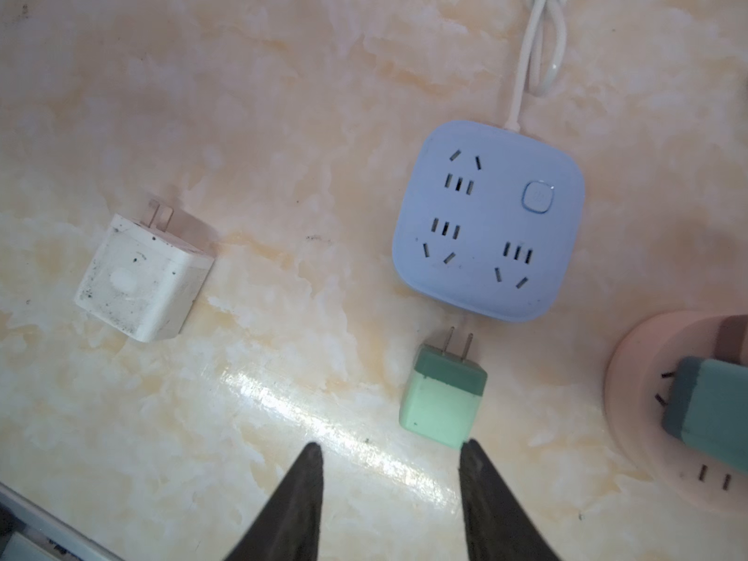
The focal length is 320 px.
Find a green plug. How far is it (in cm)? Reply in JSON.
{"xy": [445, 386], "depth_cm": 17.7}
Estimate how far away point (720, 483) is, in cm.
16.7
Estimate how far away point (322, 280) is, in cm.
21.0
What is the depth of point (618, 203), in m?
0.20
